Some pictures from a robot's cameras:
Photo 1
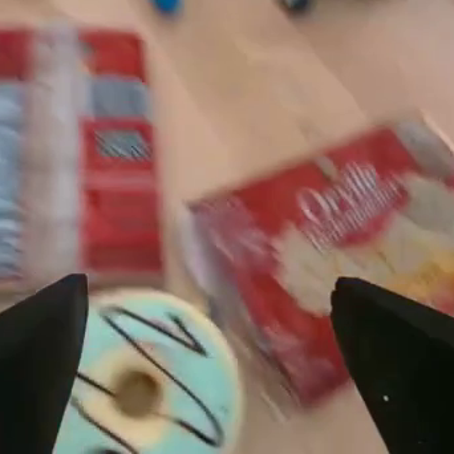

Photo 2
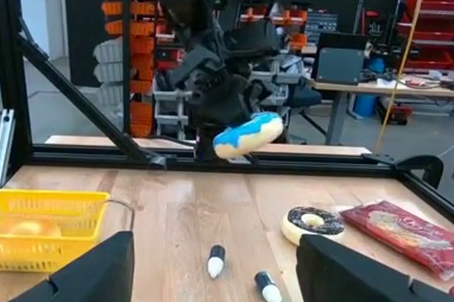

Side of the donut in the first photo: left.
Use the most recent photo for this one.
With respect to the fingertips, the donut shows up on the right side of the frame.
